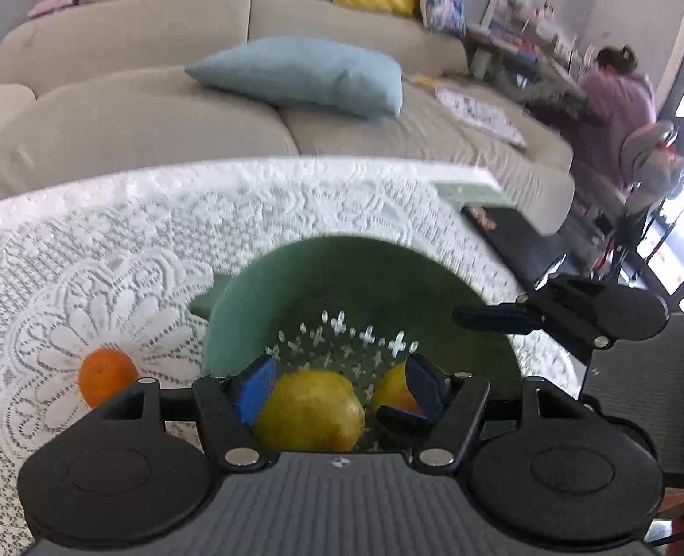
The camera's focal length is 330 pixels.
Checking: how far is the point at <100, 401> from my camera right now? 16.2 centimetres.
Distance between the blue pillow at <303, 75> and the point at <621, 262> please 158.6 centimetres.
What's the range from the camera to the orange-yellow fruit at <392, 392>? 20.0 centimetres.
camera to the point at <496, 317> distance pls 17.5 centimetres.
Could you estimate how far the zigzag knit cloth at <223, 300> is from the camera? I'd need a view that shows the zigzag knit cloth, and this one doesn't.
